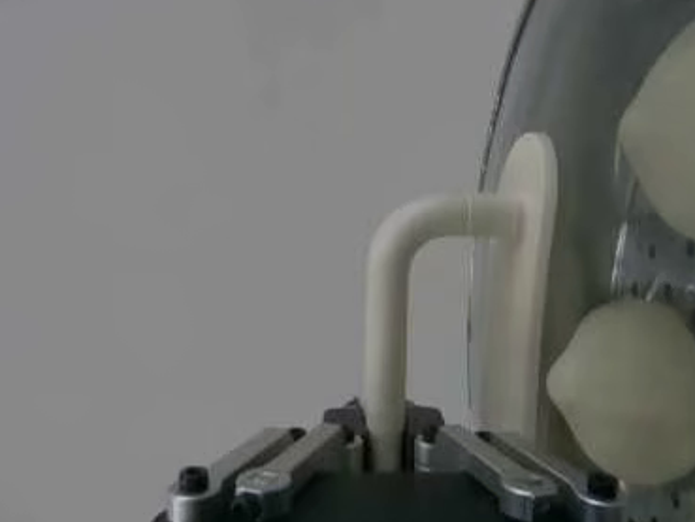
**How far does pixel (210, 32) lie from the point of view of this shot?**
It's about 19.8in away.

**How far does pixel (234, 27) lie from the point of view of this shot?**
It's about 19.7in away.

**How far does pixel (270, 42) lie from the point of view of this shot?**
It's about 19.7in away.

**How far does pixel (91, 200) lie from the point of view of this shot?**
It's about 20.4in away.

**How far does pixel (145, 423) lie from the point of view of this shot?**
It's about 21.0in away.

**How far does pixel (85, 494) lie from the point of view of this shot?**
It's about 21.1in away.

